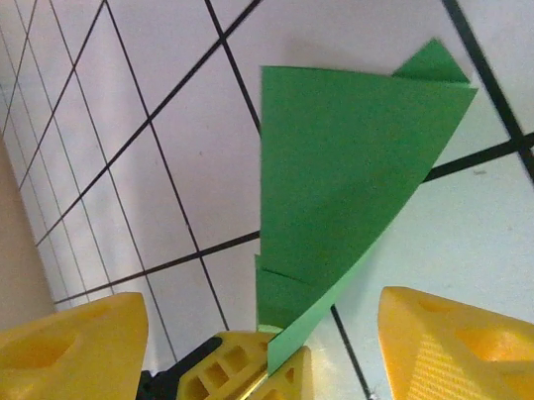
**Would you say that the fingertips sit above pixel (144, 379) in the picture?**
yes

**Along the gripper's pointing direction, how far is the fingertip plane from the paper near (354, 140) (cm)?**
8 cm

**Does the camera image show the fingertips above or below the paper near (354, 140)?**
below

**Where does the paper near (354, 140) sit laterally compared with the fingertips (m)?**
0.04 m right

